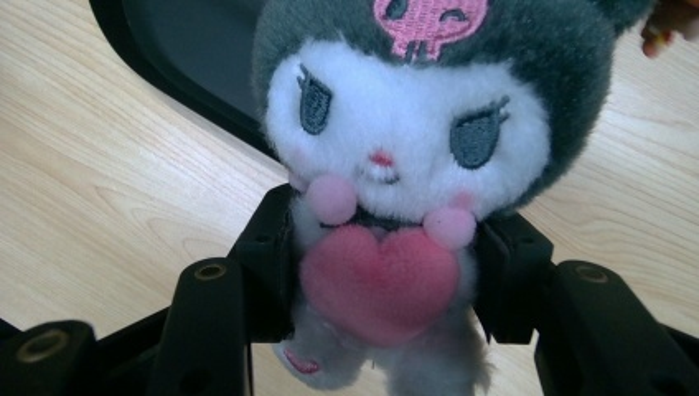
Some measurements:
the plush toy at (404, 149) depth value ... 68 millimetres
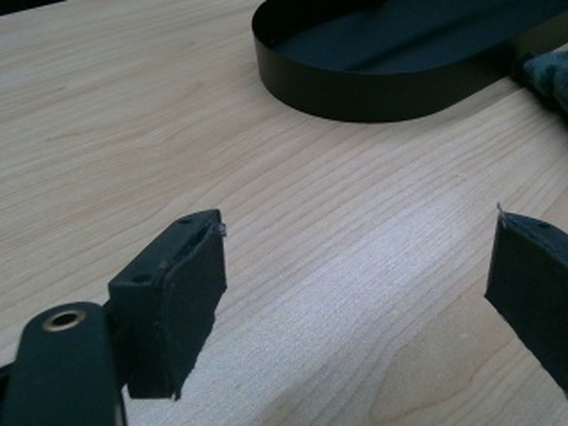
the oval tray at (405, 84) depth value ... 202 millimetres
